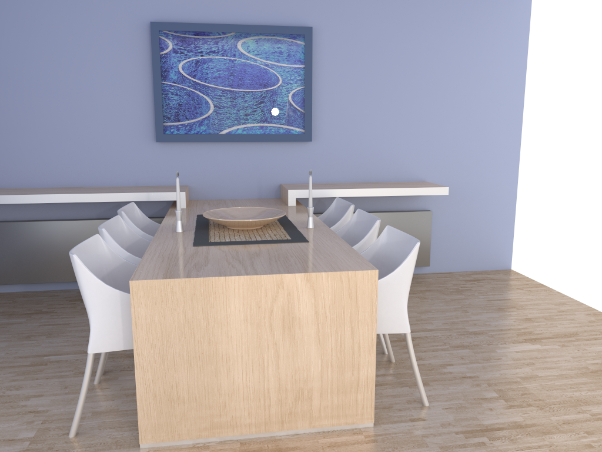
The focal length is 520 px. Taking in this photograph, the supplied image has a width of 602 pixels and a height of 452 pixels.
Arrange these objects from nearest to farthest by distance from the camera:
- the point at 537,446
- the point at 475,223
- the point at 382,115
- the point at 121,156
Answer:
the point at 537,446, the point at 121,156, the point at 382,115, the point at 475,223

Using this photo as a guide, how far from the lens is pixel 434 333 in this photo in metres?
3.36

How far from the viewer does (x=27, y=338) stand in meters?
3.28

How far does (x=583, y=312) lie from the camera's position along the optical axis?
3749mm

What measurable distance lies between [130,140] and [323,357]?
8.91 feet

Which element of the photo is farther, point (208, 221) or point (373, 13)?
point (373, 13)

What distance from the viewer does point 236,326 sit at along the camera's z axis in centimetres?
212

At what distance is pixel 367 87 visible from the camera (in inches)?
172

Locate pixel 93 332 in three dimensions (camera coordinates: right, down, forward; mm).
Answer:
(-875, 449, 2194)

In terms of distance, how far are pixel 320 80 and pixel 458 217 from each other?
68.6 inches

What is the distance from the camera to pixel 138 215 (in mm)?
3680

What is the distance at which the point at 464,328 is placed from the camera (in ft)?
11.3

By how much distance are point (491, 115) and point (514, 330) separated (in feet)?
6.76

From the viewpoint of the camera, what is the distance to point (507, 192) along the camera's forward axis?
4759mm

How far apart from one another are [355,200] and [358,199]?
0.03 meters

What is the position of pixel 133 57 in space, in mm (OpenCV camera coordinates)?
(-1297, -1302, 4043)

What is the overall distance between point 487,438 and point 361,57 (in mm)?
3129

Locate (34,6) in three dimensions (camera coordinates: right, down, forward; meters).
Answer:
(-1.98, -1.63, 3.87)

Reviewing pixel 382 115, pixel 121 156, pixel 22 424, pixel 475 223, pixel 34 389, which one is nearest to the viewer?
pixel 22 424

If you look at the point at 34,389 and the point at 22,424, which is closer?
the point at 22,424

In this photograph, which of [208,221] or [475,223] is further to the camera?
[475,223]

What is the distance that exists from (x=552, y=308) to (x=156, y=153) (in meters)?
3.26

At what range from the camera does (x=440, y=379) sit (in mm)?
2750
